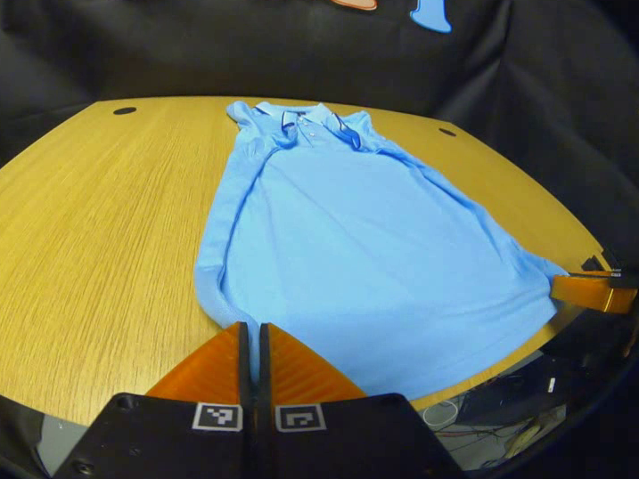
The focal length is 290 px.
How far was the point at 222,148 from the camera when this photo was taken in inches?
14.68

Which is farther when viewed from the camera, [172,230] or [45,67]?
[45,67]

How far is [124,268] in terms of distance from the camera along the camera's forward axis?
0.621ft

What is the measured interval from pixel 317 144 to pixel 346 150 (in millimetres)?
46

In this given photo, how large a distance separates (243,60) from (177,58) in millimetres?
161

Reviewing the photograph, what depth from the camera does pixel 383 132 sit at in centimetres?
55.7

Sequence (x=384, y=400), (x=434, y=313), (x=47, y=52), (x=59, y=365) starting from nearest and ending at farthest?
(x=384, y=400) < (x=59, y=365) < (x=434, y=313) < (x=47, y=52)

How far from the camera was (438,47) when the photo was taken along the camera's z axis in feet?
1.976

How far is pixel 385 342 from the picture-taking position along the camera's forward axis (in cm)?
19.5

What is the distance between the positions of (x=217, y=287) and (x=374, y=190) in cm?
23.9

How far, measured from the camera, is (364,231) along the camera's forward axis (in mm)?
284

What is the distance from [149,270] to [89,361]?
99 millimetres

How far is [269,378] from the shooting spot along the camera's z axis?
0.322ft

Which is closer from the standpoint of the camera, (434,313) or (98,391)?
(98,391)

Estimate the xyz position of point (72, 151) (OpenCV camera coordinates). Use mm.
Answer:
(-375, -149, 296)

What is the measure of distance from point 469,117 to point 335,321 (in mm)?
976

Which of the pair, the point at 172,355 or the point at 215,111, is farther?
the point at 215,111

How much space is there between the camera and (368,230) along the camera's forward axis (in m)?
0.286

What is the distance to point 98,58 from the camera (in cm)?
38.1

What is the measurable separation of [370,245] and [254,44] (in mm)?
596

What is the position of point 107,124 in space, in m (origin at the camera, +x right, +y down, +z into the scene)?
(-0.396, -0.248, 0.389)

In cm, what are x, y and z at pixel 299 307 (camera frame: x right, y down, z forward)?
(-1.3, 5.7, 20.3)

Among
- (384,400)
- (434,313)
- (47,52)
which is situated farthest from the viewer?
(47,52)
